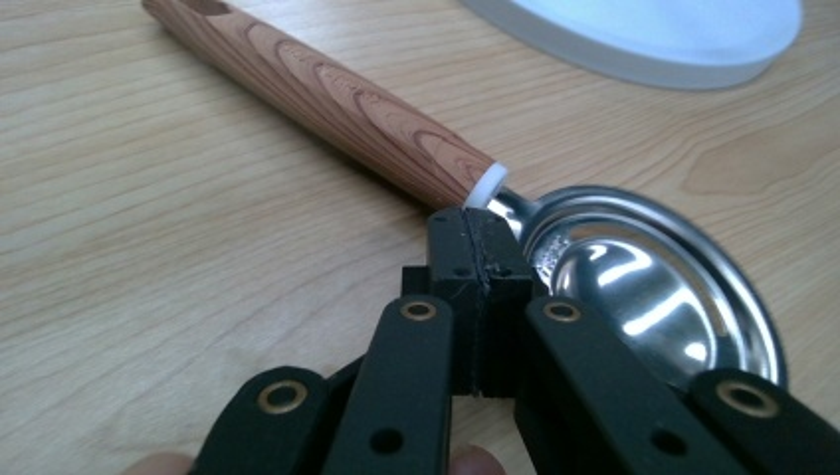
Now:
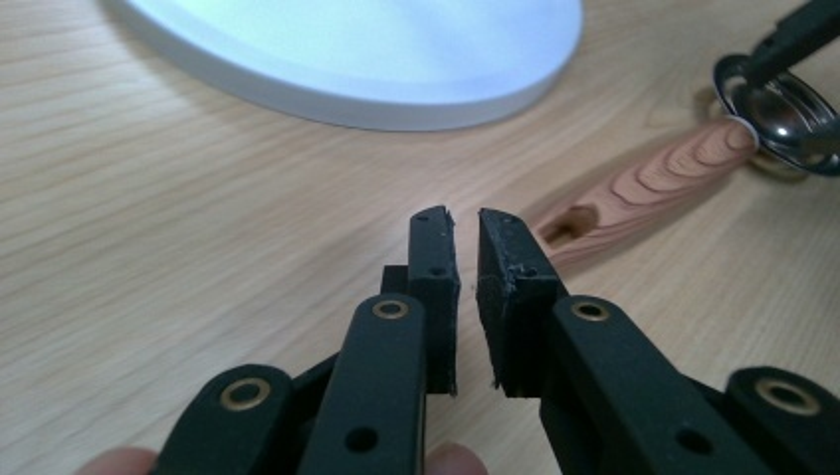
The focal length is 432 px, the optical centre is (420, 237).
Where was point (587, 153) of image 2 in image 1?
[805, 125]
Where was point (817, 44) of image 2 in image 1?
out of view
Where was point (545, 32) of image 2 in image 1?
[767, 20]
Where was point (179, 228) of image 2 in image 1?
[502, 124]
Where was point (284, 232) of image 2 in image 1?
[573, 140]
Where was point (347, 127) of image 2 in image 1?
[607, 76]
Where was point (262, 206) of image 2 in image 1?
[555, 120]
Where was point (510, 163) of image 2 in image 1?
[737, 122]
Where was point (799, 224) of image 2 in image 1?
out of view
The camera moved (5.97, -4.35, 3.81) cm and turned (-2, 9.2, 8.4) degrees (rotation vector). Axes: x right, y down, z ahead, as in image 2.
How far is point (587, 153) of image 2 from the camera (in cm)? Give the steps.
Same point in image 1: (805, 125)
Lens distortion: small
Corrected for the turn = (805, 125) rotated by (2, -9.2, -8.4) degrees = (680, 78)
Parallax in x = 680 − 587 = 93 px
Pixels from centre = 680 − 420 = 260 px
Depth = (focal length × move right − pixels from centre × move ahead) ÷ parallax = (432 × 5.97 − 260 × 3.81) ÷ 93 = (2579.04 − 990.6) ÷ 93 = 1588.44 ÷ 93 = 17.1 cm
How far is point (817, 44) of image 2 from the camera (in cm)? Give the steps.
Same point in image 1: out of view, so can't triangulate
Estimated depth ≈ 15.2 cm
